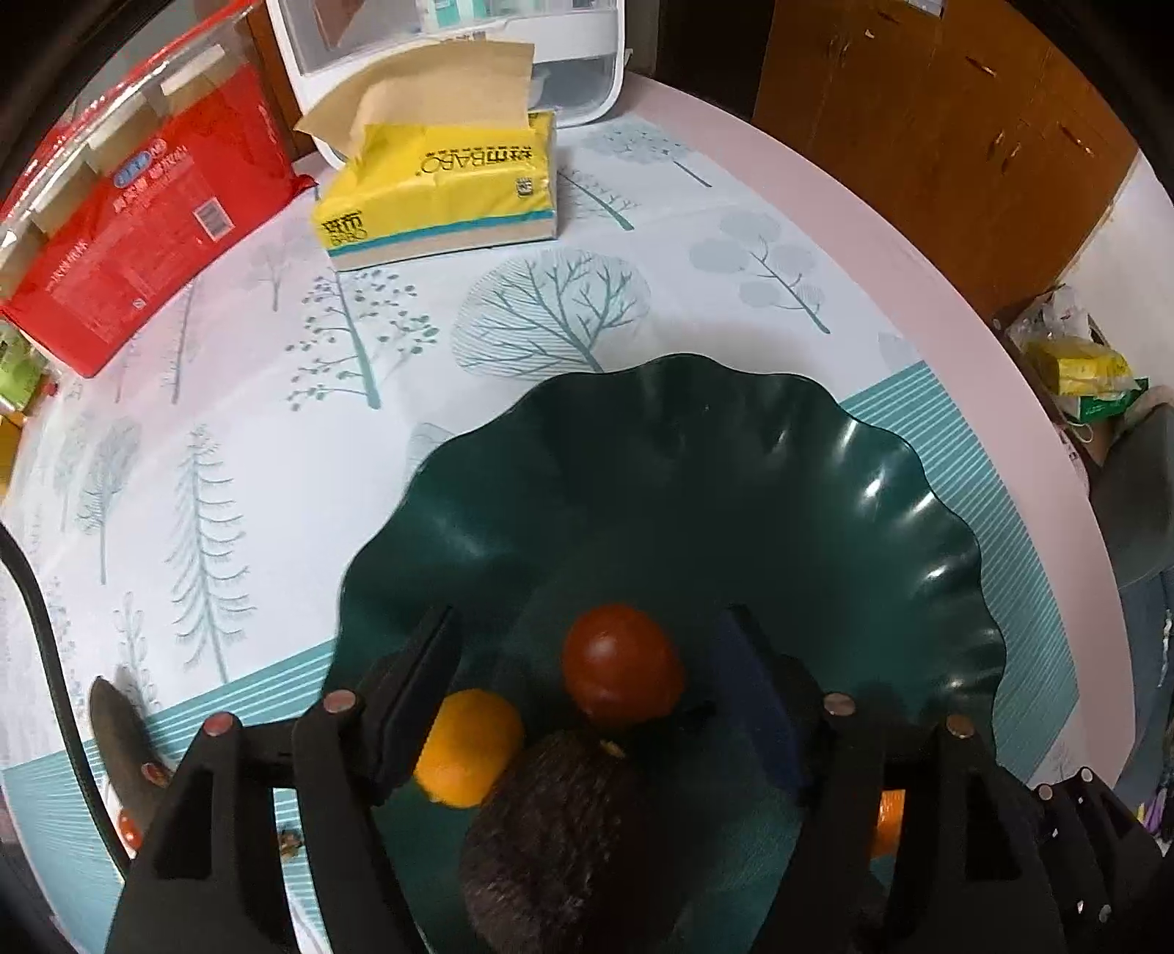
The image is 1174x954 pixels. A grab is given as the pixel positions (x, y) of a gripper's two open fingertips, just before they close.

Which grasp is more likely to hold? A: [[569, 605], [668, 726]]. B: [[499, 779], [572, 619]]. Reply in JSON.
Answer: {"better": "A", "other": "finger_hits_object"}

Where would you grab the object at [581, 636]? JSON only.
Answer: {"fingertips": [[579, 750], [652, 584]]}

